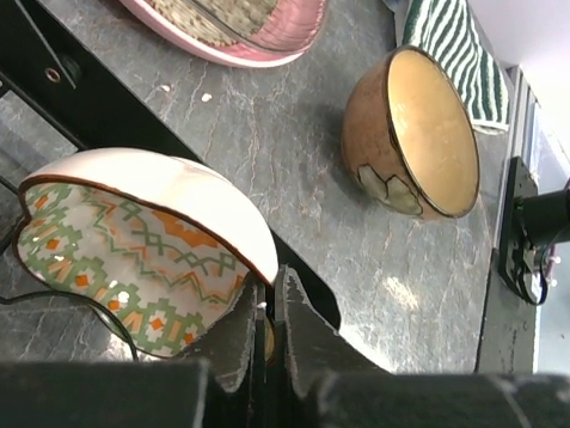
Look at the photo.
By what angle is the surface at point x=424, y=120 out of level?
47°

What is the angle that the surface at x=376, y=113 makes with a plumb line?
6°

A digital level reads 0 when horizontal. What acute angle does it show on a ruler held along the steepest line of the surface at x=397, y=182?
84°

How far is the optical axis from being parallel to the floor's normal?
46°

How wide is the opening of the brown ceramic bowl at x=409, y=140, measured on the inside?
12.4cm

